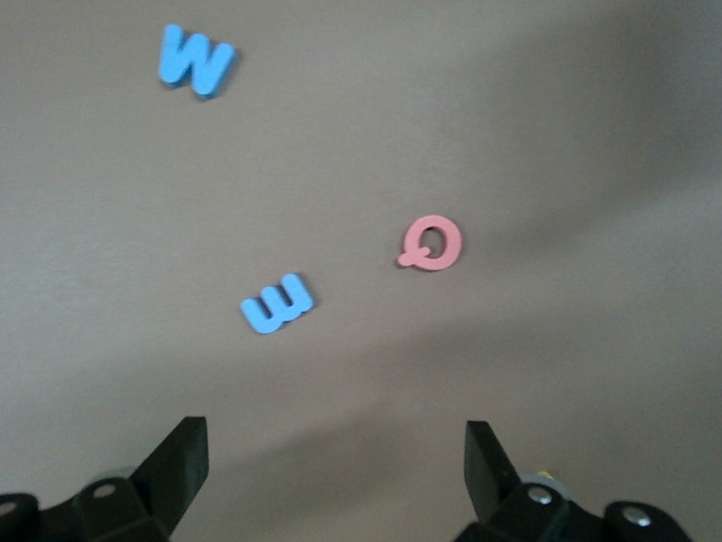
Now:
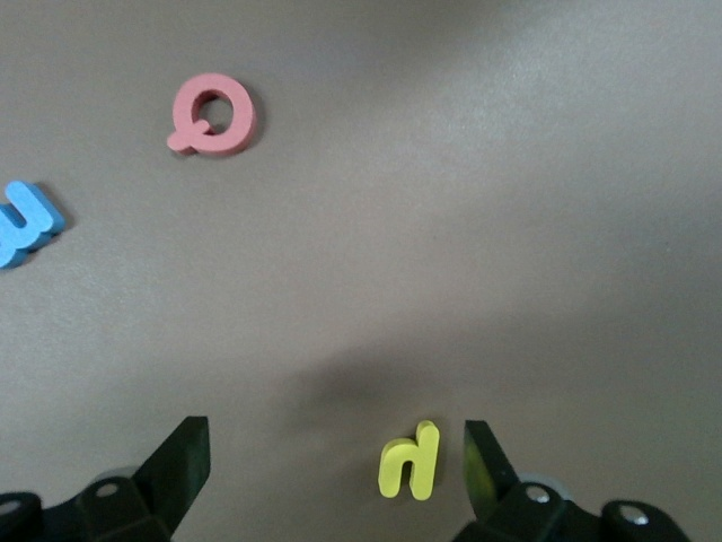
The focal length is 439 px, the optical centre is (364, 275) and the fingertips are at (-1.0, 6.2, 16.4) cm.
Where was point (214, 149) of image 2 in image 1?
[431, 268]
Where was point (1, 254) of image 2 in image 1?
[272, 323]
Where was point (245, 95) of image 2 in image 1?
[458, 234]
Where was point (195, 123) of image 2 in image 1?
[420, 248]
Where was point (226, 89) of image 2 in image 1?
[445, 227]
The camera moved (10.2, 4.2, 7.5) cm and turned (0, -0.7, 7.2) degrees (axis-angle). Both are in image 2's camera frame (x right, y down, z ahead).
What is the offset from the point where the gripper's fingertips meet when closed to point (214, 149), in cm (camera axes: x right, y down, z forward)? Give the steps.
Same point in image 1: (431, 268)
Lens distortion: small
Without the rotation = (431, 268) rotated by (0, 0.7, -7.2) degrees = (435, 259)
Parallax in x = 435 - 214 = 221 px
Pixels from centre = 435 - 364 = 71 px
Depth = (focal length * move right - pixels from centre * move ahead) / parallax = (439 * 10.2 - 71 * 7.5) / 221 = (4477.8 - 532.5) / 221 = 3945.3 / 221 = 17.9 cm
Right of the camera = (x - centre x) * depth / focal length = (214 - 364) * 17.9 / 439 = -6.1 cm
Down from the camera = (y - centre y) * depth / focal length = (149 - 275) * 17.9 / 439 = -5.1 cm
From the fingertips = (right, down, depth) - fingertips = (-6.1, -5.1, 17.9) - (-1.0, 6.2, 16.4) = (-5.1, -11.3, 1.5) cm
Is that point where the fingertips would close? no
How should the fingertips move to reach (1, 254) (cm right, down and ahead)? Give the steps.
Same point in image 1: (272, 323)
Lens distortion: small
Without the rotation = (272, 323) rotated by (0, 0.7, -7.2) degrees = (284, 334)
Parallax in x = 284 - 1 = 283 px
Pixels from centre = 284 - 364 = -80 px
Depth = (focal length * move right - pixels from centre * move ahead) / parallax = (439 * 10.2 - (-80) * 7.5) / 283 = (4477.8 - (-600)) / 283 = 5077.8 / 283 = 17.9 cm
Right of the camera ~ -15.0 cm
Down from the camera ~ -0.9 cm
From the fingertips = (right, down, depth) - fingertips = (-15.0, -0.9, 17.9) - (-1.0, 6.2, 16.4) = (-14.0, -7.1, 1.5) cm
Is that point where the fingertips would close? no
